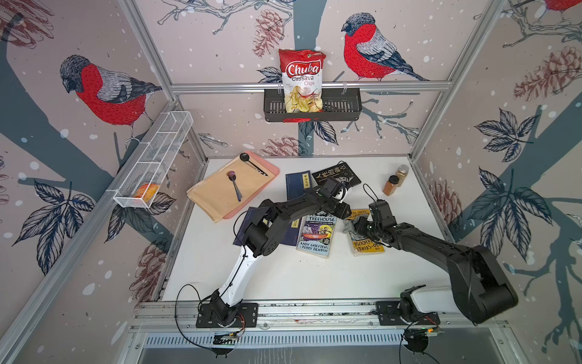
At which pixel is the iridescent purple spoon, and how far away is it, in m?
(232, 175), 1.136 m
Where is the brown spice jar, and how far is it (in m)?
(390, 186), 1.017 m
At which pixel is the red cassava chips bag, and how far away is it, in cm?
(303, 81), 83.1 cm
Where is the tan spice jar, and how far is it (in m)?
(401, 172), 1.030 m
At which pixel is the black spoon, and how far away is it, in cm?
(244, 157), 121.4 cm
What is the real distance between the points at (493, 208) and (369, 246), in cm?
45.1
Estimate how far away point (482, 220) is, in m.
0.826
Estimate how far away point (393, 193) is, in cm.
105.4
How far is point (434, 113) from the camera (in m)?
1.049
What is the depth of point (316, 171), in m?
1.140
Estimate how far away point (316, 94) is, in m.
0.874
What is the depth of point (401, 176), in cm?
104.2
